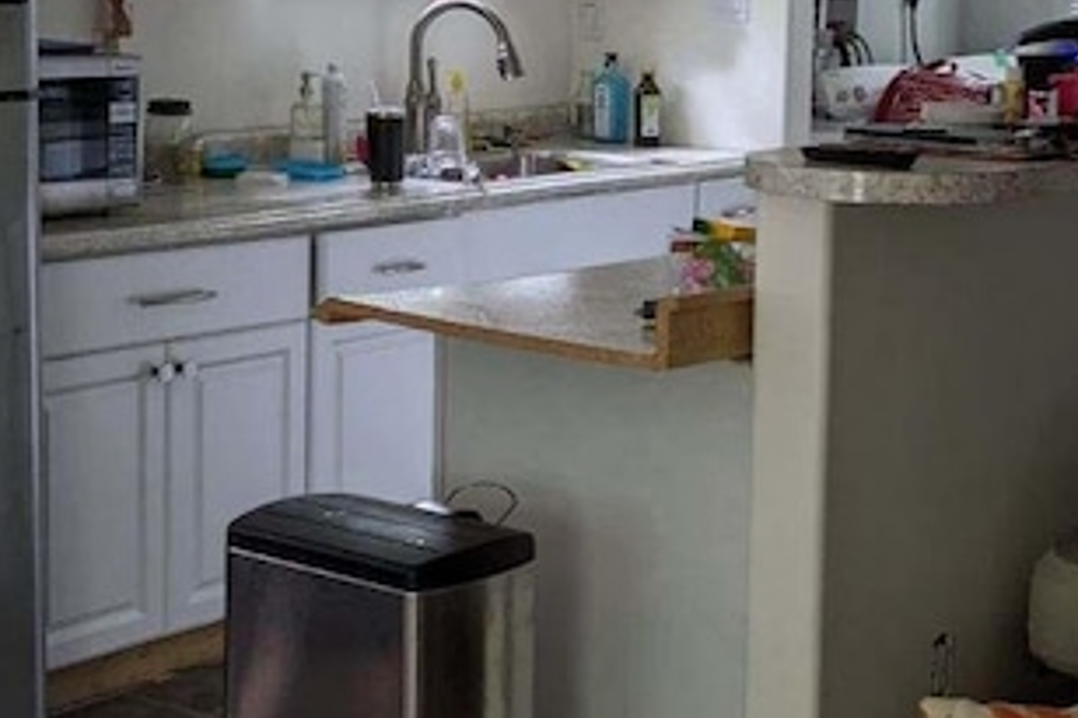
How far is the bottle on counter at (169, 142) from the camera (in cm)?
509.0
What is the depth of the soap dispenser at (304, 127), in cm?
536.7
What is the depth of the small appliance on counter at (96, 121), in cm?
444.9
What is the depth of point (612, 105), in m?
6.08
